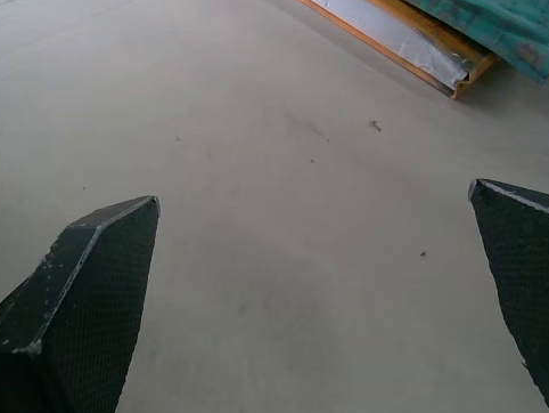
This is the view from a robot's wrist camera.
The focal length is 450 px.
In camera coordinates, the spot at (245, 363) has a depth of 0.153 metres.
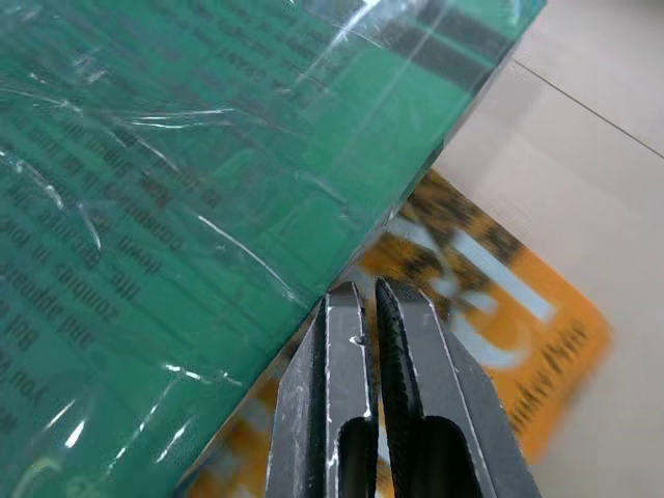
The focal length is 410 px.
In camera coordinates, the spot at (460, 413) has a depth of 0.061 metres.
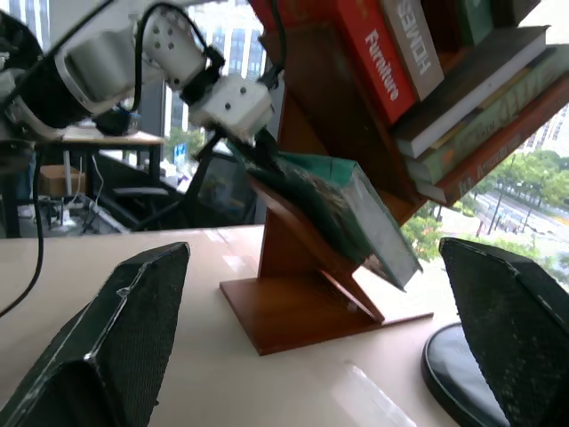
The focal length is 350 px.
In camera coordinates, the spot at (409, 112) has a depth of 0.378 metres.
